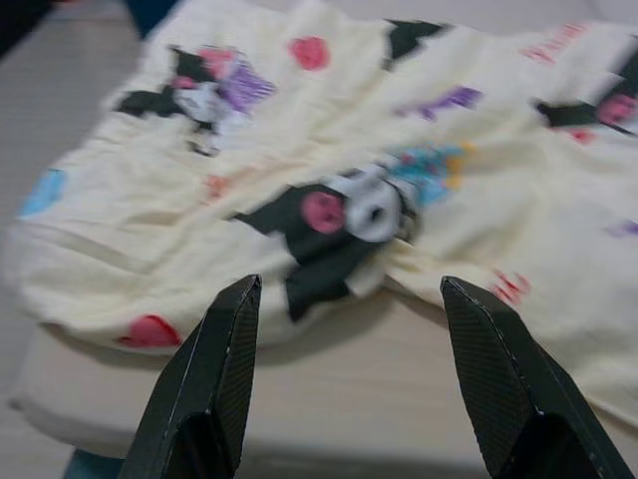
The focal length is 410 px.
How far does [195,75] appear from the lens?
64.1 centimetres

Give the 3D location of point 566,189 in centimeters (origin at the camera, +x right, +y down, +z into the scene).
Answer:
(28.6, -5.5, 47.9)

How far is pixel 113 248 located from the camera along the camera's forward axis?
441 mm

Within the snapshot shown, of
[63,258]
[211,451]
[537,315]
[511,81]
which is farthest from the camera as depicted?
[511,81]

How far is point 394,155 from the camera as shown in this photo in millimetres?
444

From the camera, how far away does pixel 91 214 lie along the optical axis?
475 millimetres

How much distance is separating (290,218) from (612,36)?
57.4 cm

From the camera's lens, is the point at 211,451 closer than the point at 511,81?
Yes

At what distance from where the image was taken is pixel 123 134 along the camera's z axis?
58.7 cm

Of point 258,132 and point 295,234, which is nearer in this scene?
point 295,234

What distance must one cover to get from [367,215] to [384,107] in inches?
9.78

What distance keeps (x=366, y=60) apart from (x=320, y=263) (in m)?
0.412

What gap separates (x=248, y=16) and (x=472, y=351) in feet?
2.573

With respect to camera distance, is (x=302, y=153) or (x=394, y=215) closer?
(x=394, y=215)

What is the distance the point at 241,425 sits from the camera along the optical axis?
8.0 centimetres

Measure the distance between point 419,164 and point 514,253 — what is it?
5.46 inches

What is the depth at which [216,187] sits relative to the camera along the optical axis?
1.671 ft

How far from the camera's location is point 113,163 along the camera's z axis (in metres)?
0.529

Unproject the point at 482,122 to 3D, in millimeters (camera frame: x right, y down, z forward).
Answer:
(215, -151, 544)

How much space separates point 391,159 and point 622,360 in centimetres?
27.9

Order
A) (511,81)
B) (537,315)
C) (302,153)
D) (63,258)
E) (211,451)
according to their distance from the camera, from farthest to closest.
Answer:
(511,81) > (302,153) > (63,258) > (537,315) > (211,451)

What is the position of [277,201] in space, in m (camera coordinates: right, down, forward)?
(-0.044, -0.036, 0.421)

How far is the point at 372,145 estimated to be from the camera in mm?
502
